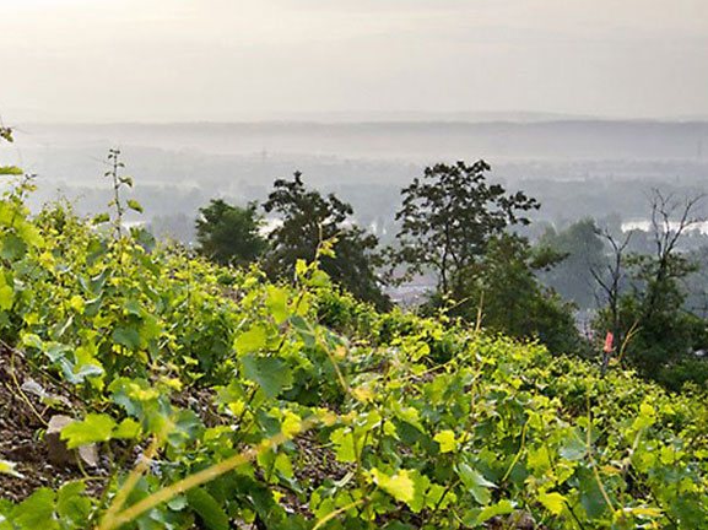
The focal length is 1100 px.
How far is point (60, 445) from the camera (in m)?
2.629
